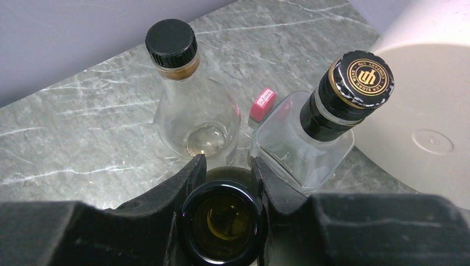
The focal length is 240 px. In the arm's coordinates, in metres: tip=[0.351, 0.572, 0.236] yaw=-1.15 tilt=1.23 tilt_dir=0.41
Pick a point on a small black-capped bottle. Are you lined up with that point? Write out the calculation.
Small black-capped bottle: pixel (302, 141)
Spot straight below the gripper: (230, 196)
Offset right in the image: about 0.047 m
Offset up in the image: about 0.015 m
Image right, in the arm's axes = (cos(yaw), sin(yaw)) = (cos(-1.15), sin(-1.15)) = (0.408, -0.913)
Image up, in the arm's axes = (-sin(yaw), cos(yaw)) = (0.913, 0.408)
Move = offset right * image right + offset up * image up = 0.047 * (0.408, -0.913) + 0.015 * (0.913, 0.408) = (0.033, -0.037) m
Target = tip + move = (0.351, 0.572) + (0.033, -0.037) = (0.384, 0.535) m
Length of the move = sqrt(0.033^2 + (-0.037)^2) = 0.050 m
Lined up (within 0.02 m)? 0.050 >= 0.02, so no
